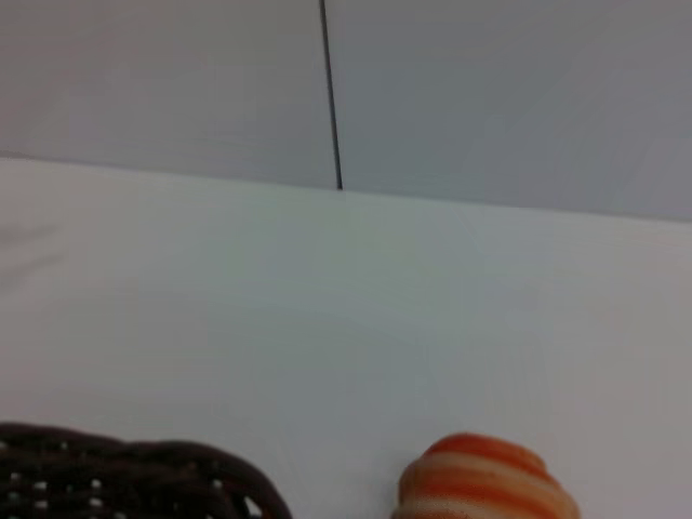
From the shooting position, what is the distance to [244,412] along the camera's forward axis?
1.072 ft

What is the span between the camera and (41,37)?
468 mm

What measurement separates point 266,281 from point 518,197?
17.4 cm

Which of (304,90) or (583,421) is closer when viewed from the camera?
(583,421)

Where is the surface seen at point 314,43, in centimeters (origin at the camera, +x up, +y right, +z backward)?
(13.4, -2.4, -40.4)

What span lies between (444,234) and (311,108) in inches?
4.74

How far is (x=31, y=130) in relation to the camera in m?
0.531

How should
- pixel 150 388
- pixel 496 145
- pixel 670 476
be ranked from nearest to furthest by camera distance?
1. pixel 670 476
2. pixel 150 388
3. pixel 496 145

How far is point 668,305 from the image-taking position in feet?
1.192

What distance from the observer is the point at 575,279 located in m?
0.386

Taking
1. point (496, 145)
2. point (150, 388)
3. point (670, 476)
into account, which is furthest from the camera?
point (496, 145)

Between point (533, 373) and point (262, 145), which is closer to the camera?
point (533, 373)

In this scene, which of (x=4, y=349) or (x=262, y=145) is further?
(x=262, y=145)

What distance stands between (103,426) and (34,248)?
0.182m

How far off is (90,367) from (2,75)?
27.7 centimetres

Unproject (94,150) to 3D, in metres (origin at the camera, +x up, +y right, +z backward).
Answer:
(0.087, -0.204, -0.521)

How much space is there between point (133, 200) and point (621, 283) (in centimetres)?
34.0

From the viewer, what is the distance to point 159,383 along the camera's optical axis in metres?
0.344

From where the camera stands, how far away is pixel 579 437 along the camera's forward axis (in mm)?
305

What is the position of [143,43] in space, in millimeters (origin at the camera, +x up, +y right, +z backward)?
(146, -141, -444)

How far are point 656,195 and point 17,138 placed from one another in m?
0.485

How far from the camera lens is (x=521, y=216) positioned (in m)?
0.433

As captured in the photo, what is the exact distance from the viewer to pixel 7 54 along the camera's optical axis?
1.604ft
